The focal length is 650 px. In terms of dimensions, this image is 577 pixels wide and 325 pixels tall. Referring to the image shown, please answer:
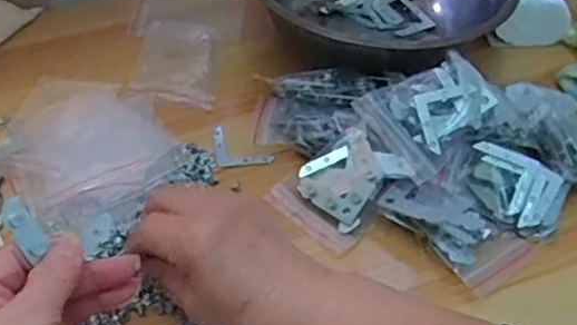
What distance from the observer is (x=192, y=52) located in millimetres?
550

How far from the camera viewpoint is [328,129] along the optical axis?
1.564ft

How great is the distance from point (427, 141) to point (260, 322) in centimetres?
18.6

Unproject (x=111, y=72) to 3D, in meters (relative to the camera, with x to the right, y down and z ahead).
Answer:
(-0.145, -0.074, 0.527)

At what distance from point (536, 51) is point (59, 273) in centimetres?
47.5

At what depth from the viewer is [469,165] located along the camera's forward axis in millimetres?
456

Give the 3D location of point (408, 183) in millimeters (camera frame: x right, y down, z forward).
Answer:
(79, 14, 446)

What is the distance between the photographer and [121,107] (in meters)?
0.481

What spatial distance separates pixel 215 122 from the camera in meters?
0.504

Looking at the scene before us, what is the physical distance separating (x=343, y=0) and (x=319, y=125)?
7.99 inches

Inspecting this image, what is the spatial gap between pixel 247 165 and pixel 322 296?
173mm

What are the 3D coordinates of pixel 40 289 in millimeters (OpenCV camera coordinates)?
(-107, 55, 270)

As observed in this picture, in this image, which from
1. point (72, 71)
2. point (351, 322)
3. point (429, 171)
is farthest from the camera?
point (72, 71)

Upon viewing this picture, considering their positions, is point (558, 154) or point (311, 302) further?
point (558, 154)

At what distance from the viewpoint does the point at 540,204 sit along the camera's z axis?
1.467ft

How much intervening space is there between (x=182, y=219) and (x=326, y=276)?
0.080m

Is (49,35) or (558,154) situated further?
(49,35)

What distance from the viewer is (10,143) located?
1.519 feet

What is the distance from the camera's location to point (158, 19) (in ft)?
1.933

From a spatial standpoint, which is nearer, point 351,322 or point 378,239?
point 351,322

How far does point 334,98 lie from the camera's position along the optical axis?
19.47 inches

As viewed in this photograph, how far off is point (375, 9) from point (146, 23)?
21.1 cm

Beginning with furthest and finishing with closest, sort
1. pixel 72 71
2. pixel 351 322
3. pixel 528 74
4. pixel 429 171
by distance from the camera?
pixel 528 74 > pixel 72 71 > pixel 429 171 > pixel 351 322
